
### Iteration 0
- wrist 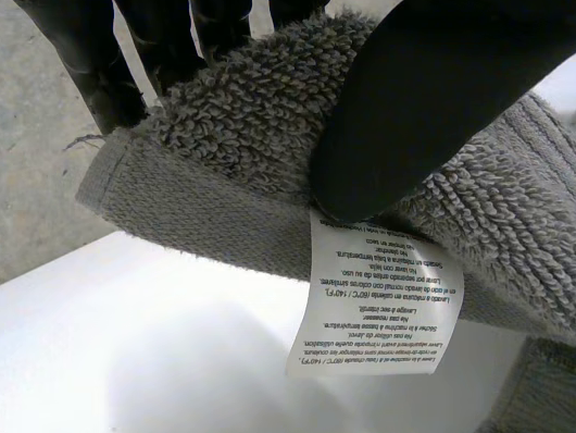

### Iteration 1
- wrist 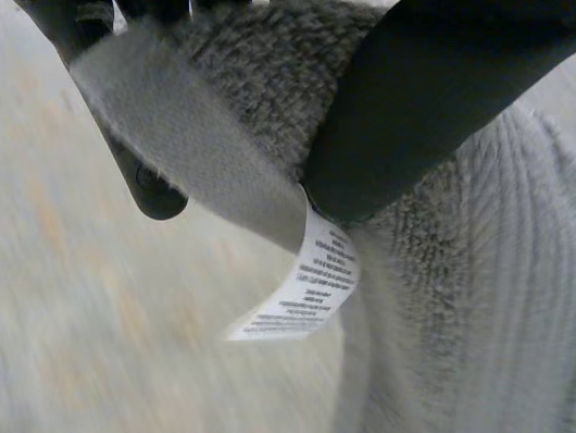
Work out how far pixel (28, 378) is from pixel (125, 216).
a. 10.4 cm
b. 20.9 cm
b

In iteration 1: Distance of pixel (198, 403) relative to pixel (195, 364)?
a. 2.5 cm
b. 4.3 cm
b

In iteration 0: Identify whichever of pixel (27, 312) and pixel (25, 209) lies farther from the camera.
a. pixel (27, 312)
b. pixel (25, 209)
b

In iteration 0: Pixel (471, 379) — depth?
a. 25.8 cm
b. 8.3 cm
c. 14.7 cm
a

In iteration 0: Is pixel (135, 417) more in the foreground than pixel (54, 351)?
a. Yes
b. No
a

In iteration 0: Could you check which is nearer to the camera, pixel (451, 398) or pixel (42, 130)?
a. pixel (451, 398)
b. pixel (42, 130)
a

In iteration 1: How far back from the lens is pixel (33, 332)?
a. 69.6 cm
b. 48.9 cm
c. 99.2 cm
b

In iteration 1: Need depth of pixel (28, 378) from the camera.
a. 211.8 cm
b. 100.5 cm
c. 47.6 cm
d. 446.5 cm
c

